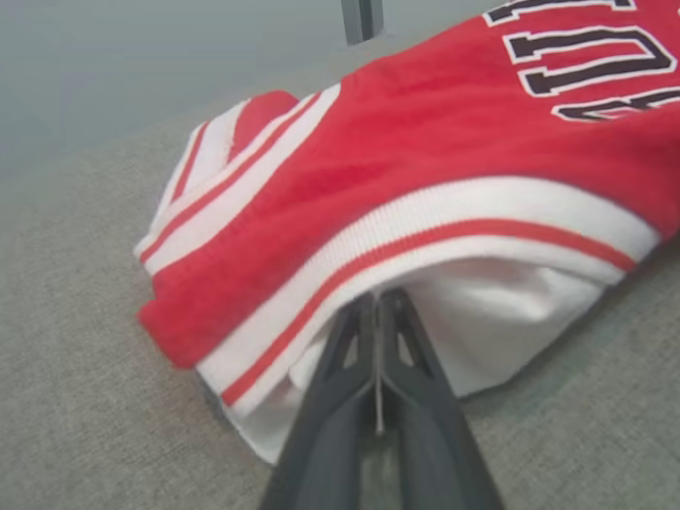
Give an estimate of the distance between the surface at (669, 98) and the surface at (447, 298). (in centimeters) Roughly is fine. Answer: 12 cm
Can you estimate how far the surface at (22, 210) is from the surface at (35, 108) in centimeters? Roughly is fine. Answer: 35 cm
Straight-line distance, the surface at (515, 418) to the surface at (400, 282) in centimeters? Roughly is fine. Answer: 5 cm
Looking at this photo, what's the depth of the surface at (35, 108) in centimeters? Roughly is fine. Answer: 53 cm
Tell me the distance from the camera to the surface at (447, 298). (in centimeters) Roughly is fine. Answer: 11 cm
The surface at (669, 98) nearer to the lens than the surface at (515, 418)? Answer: no
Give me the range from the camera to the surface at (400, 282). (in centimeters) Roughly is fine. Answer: 11 cm
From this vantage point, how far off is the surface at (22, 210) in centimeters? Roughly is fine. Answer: 25 cm
